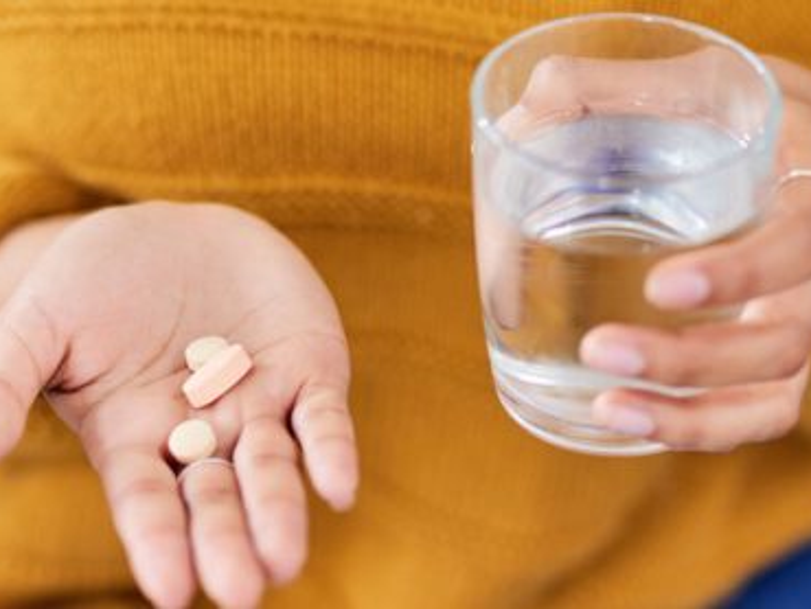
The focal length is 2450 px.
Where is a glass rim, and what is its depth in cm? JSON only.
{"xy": [641, 18], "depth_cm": 65.8}
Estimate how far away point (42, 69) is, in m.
0.78
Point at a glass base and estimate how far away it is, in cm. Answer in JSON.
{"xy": [568, 428], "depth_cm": 68.5}
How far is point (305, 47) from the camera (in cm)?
75.2
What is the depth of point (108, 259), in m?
0.69
